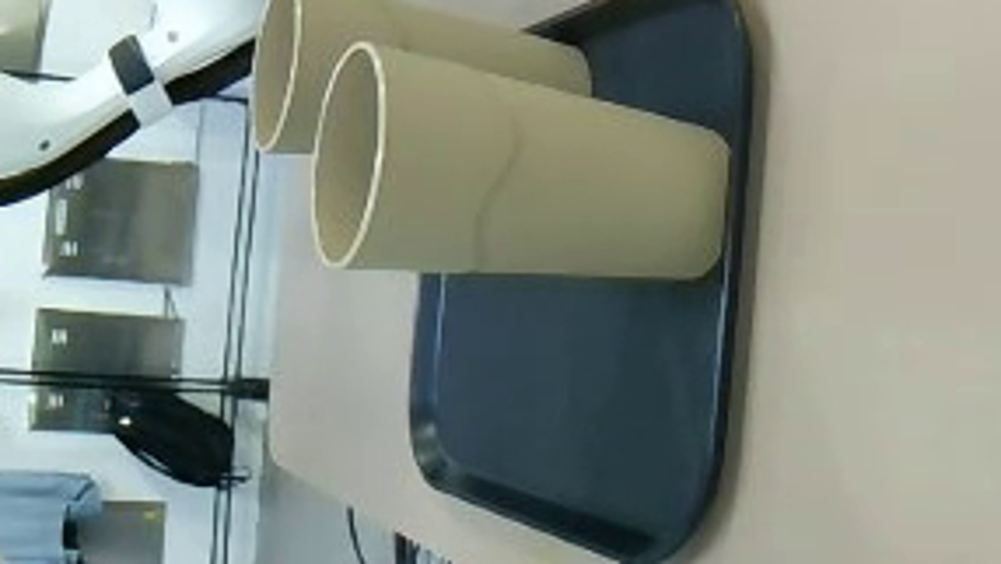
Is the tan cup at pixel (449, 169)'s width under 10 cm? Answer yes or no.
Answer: yes
